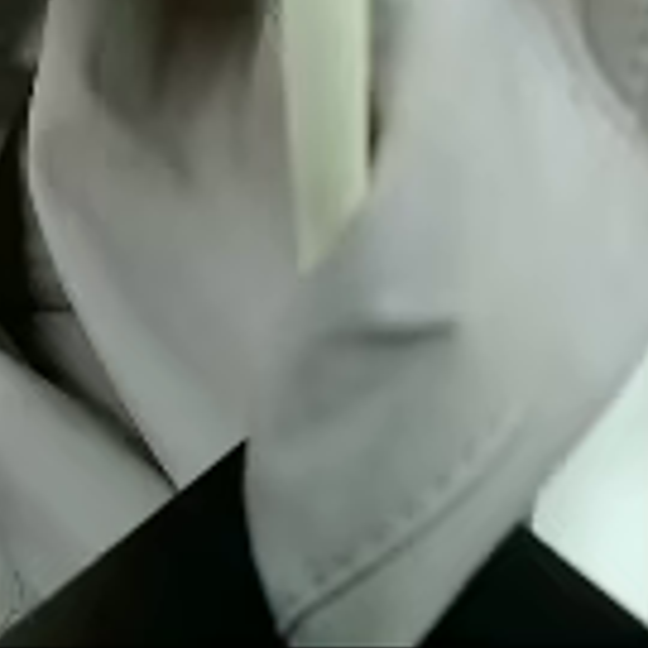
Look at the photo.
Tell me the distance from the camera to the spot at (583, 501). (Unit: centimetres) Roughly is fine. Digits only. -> 48
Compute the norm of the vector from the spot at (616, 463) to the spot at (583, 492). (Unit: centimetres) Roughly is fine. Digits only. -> 2
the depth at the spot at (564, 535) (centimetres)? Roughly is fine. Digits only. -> 48
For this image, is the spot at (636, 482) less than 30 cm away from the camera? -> Nope
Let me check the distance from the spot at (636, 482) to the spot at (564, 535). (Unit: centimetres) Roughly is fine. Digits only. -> 4
